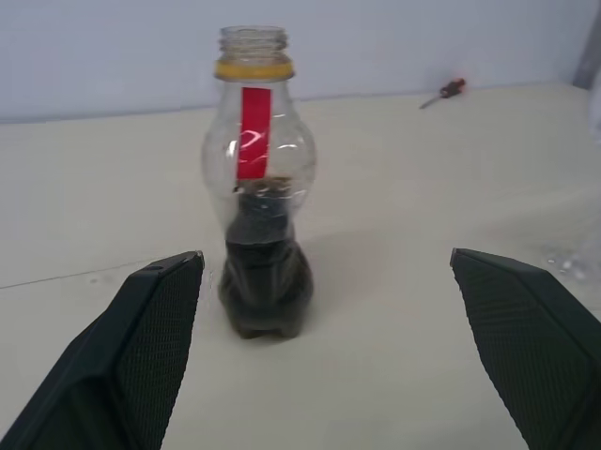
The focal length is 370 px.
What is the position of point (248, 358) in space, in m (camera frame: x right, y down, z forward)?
(-0.027, 0.071, 0.203)

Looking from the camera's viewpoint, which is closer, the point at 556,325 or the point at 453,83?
the point at 556,325

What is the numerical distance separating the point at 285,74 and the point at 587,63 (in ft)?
2.962

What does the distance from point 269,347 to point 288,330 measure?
0.047 feet

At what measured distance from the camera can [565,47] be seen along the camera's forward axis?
77.5cm

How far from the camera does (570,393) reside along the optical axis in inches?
2.40

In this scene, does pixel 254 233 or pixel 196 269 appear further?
pixel 254 233

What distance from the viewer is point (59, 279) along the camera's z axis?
253 mm

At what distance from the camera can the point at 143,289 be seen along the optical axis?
0.239 feet

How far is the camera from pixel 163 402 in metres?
0.075

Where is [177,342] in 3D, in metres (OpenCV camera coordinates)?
(-0.027, 0.025, 0.082)

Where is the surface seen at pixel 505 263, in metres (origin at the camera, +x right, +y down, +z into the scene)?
(0.046, 0.008, 0.082)

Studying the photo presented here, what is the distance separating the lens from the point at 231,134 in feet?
0.530

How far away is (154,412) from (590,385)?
0.075 metres

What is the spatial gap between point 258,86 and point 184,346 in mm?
109

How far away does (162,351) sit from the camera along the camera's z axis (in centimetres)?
7.4

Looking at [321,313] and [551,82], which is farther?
[551,82]

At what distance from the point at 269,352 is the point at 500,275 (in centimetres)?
15.3

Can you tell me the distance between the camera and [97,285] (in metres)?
0.249

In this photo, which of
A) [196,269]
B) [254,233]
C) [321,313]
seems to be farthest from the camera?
[321,313]

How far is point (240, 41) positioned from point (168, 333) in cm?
12.0

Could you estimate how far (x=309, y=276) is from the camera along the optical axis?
0.723ft

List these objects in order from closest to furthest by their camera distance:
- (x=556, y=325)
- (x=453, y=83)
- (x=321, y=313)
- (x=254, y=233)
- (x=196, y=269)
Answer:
(x=556, y=325) < (x=196, y=269) < (x=254, y=233) < (x=321, y=313) < (x=453, y=83)
